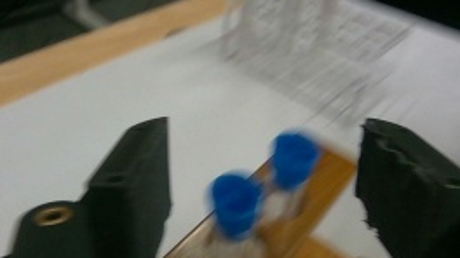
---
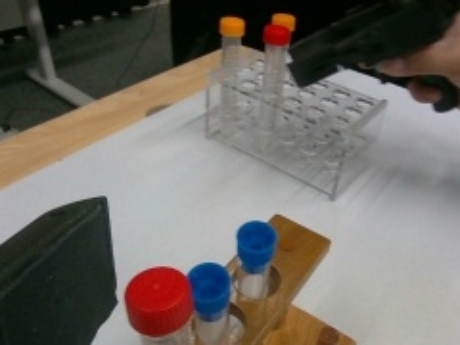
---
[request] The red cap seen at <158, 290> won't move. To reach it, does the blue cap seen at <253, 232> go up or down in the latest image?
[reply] Down
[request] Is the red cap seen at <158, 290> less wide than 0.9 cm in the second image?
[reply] No
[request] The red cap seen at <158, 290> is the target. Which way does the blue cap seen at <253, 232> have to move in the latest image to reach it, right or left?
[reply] Left
